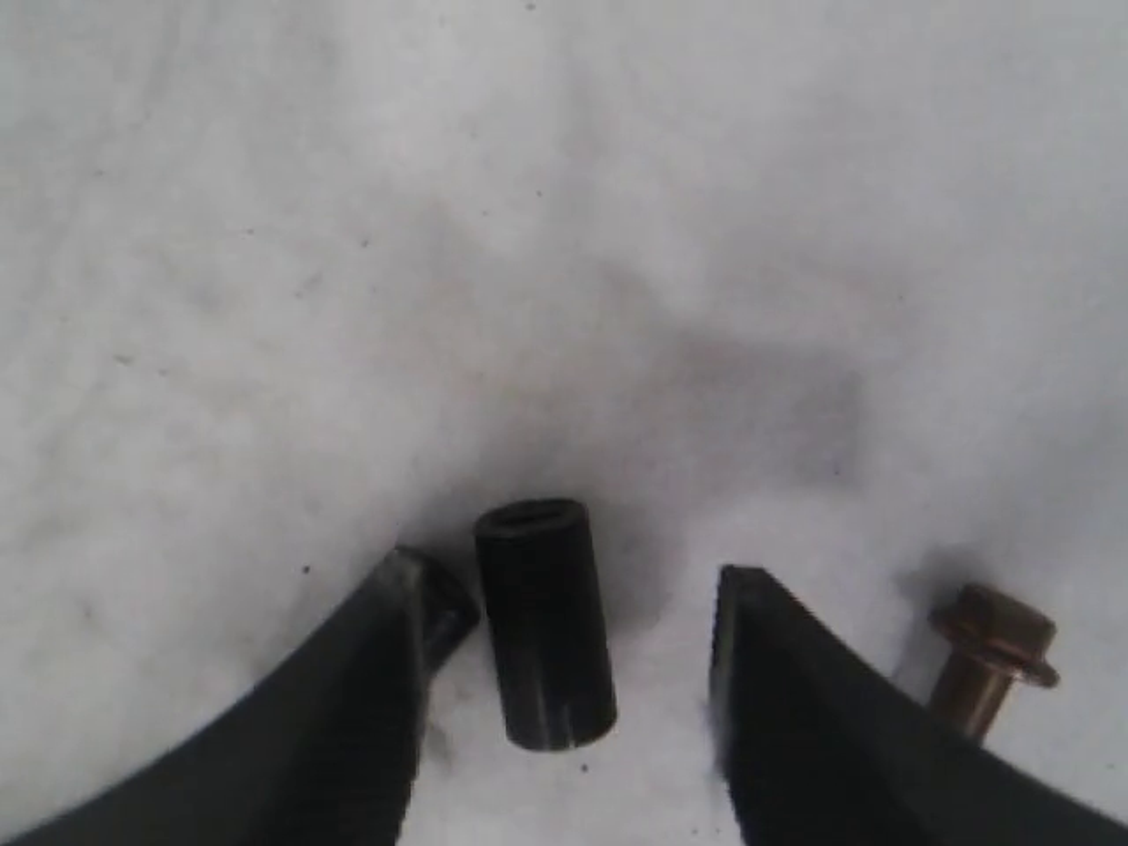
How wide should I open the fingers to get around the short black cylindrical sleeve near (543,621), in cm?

roughly 1.8 centimeters

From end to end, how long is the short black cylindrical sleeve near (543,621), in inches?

I'd guess 1.5 inches.

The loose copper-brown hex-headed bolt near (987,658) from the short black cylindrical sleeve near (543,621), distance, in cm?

Just about 7.5 centimeters.

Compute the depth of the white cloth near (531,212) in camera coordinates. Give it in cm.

I'd say 14.0 centimeters.

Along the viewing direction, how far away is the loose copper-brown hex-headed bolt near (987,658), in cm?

The loose copper-brown hex-headed bolt near (987,658) sits about 14.4 centimeters away.

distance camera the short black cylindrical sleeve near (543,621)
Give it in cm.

The depth is 13.1 centimeters.

